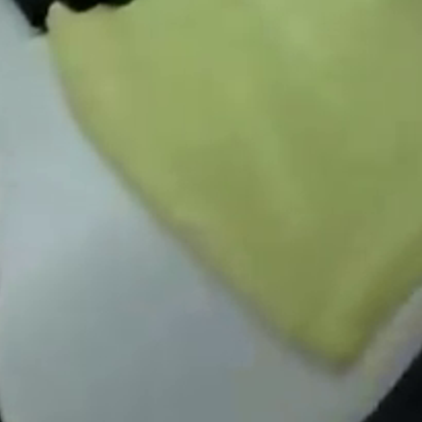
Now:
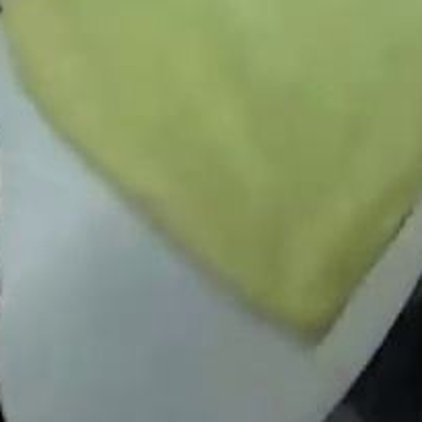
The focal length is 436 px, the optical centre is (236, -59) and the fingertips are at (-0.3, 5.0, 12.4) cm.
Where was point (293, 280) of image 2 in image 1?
[325, 312]
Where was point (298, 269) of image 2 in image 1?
[331, 301]
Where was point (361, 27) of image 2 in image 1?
[407, 63]
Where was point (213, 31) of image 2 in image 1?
[260, 60]
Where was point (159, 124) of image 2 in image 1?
[203, 151]
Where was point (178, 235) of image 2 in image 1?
[217, 266]
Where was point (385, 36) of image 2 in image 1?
out of view
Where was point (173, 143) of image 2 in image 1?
[216, 171]
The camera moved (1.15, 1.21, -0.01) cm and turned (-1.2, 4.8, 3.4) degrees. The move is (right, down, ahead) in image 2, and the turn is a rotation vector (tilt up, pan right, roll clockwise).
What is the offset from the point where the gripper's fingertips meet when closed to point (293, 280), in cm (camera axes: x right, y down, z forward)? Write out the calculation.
Same point in image 1: (325, 312)
Lens distortion: too large to triangulate
Depth by eye ≈ 13.4 cm
Right of the camera ≈ 2.3 cm
Down from the camera ≈ 13.6 cm
From the fingertips = (right, down, depth) − fingertips = (2.3, 13.6, 13.4) − (-0.3, 5.0, 12.4) = (2.6, 8.6, 1.0) cm
Would closing now pinch that exact spot? no
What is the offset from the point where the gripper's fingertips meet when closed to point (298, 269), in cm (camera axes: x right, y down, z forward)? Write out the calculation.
Same point in image 1: (331, 301)
Lens distortion: too large to triangulate
Depth by eye ≈ 13.8 cm
Right of the camera ≈ 2.5 cm
Down from the camera ≈ 13.3 cm
From the fingertips = (right, down, depth) − fingertips = (2.5, 13.3, 13.8) − (-0.3, 5.0, 12.4) = (2.8, 8.3, 1.4) cm
Would closing now pinch that exact spot? no
